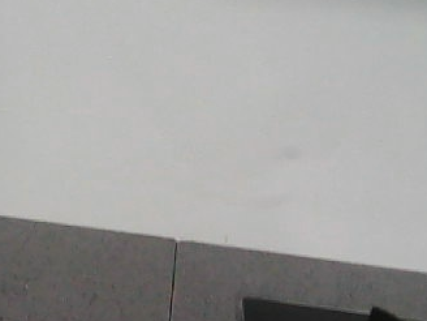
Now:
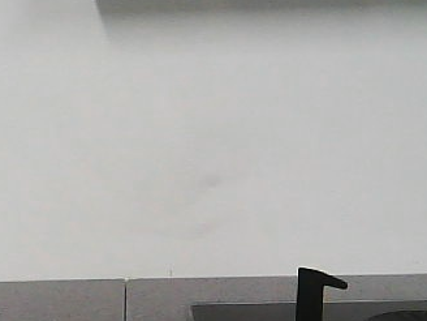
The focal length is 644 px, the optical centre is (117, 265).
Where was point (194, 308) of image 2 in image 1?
[246, 301]
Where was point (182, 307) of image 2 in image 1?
[233, 294]
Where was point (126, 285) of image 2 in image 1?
[177, 249]
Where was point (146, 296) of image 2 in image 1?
[196, 271]
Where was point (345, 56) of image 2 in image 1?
out of view
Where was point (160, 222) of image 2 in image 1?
[224, 187]
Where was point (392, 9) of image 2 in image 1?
out of view
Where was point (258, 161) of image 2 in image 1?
[346, 137]
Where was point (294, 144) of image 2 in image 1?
[392, 124]
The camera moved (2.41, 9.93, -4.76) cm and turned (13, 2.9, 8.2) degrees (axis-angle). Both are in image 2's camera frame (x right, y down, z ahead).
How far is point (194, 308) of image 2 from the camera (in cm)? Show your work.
In image 1: (246, 301)
Lens distortion: small
Corrected for the turn = (246, 301) rotated by (-13, -2.9, -8.2) degrees = (231, 433)
Disparity in y = 433 − 308 = 125 px
Pixels from centre = 433 − 265 = 168 px
Depth = (focal length × move down − pixels from centre × move ahead) / disparity = (644 × 9.93 − 168 × (-4.76)) / 125 = (6394.92 − (-799.68)) / 125 = 7194.6 / 125 = 57.6 cm
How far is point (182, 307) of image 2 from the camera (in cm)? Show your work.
In image 1: (233, 294)
Lens distortion: small
Corrected for the turn = (233, 294) rotated by (-13, -2.9, -8.2) degrees = (217, 428)
Disparity in y = 428 − 307 = 121 px
Pixels from centre = 428 − 265 = 163 px
Depth = (focal length × move down − pixels from centre × move ahead) / disparity = (644 × 9.93 − 163 × (-4.76)) / 121 = (6394.92 − (-775.88)) / 121 = 7170.8 / 121 = 59.3 cm
